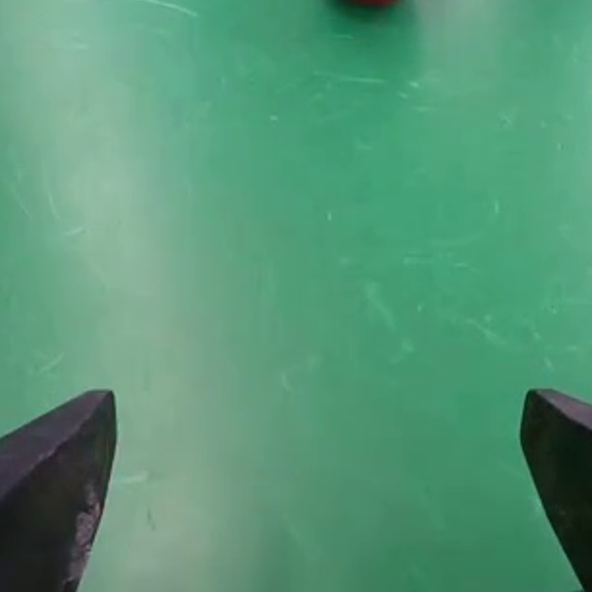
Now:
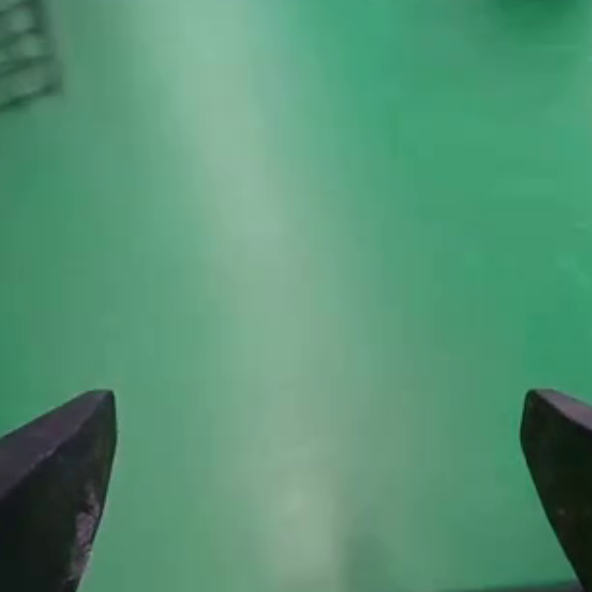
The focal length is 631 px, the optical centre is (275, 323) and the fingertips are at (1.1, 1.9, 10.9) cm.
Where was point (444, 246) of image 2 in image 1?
[263, 265]
